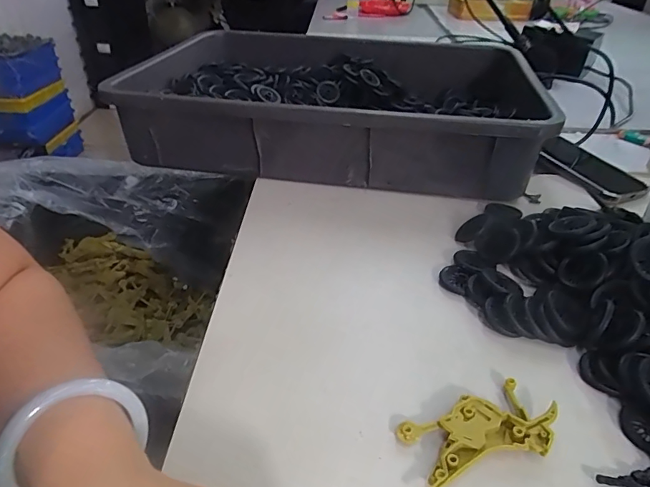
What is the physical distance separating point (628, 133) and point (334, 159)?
47.0cm

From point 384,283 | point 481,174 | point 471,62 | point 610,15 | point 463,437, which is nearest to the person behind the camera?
point 463,437

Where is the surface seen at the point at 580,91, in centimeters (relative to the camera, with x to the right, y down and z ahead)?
(49.3, -29.4, 88.3)

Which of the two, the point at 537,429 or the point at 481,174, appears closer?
the point at 537,429

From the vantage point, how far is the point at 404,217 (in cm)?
50.8

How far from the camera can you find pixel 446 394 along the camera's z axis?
308 millimetres

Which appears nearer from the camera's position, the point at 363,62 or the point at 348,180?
the point at 348,180

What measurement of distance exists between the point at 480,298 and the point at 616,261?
0.110m

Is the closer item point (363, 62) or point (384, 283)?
point (384, 283)

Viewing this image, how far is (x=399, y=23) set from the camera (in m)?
1.605

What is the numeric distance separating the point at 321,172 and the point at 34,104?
1.992 m

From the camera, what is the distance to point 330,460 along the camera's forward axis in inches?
10.62

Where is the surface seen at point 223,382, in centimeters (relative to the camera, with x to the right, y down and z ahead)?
(-6.9, 9.4, 31.0)

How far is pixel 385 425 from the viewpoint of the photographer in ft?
0.952

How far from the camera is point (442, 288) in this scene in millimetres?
398

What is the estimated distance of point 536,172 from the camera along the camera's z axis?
1.888 ft

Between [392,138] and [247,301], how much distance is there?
23.1cm

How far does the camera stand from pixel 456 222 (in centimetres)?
48.5

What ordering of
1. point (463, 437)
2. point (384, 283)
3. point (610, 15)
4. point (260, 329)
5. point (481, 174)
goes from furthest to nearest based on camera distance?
point (610, 15) > point (481, 174) > point (384, 283) > point (260, 329) > point (463, 437)

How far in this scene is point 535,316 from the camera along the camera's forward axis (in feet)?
1.125

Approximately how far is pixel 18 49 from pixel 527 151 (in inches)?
86.76

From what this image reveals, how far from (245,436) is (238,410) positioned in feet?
0.064

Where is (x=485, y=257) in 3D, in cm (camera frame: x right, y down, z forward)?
(14.6, 1.3, 41.5)
